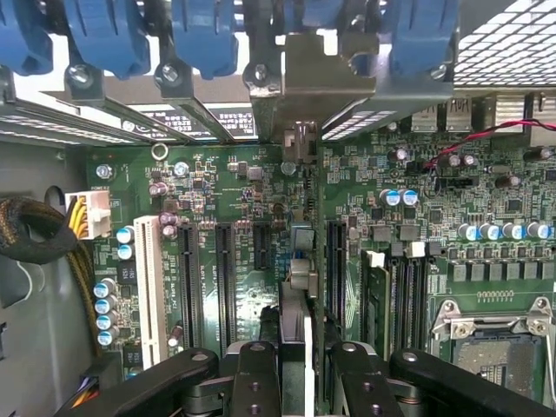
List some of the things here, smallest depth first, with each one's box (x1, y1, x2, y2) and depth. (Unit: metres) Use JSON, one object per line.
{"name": "blue plastic clip", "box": [64, 0, 150, 79], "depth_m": 0.063}
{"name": "blue plastic clip", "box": [383, 0, 459, 76], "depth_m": 0.064}
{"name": "blue plastic clip", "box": [171, 0, 239, 80], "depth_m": 0.065}
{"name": "blue plastic clip", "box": [0, 0, 53, 76], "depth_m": 0.066}
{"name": "blue plastic clip", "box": [283, 0, 343, 34], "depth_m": 0.067}
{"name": "red wire", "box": [425, 120, 556, 168], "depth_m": 0.148}
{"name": "white power connector", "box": [64, 190, 111, 240], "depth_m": 0.171}
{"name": "green circuit board", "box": [88, 134, 556, 400], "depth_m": 0.177}
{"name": "white expansion slot", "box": [134, 215, 168, 369], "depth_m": 0.180}
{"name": "blue silver capacitor", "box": [116, 226, 135, 245], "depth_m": 0.182}
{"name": "blue silver capacitor", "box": [117, 244, 135, 261], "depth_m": 0.183}
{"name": "blue silver capacitor", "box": [380, 189, 400, 207], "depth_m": 0.184}
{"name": "blue silver capacitor", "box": [93, 278, 116, 298], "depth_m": 0.185}
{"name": "blue silver capacitor", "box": [95, 295, 117, 314], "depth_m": 0.185}
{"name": "black expansion slot", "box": [327, 221, 347, 331], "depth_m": 0.186}
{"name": "blue silver capacitor", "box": [96, 311, 117, 330], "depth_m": 0.186}
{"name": "blue silver capacitor", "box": [97, 327, 119, 347], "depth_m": 0.186}
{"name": "black expansion slot", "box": [253, 222, 271, 270], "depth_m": 0.188}
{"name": "black expansion slot", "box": [215, 223, 236, 357], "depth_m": 0.188}
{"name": "black expansion slot", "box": [177, 224, 204, 349], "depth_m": 0.193}

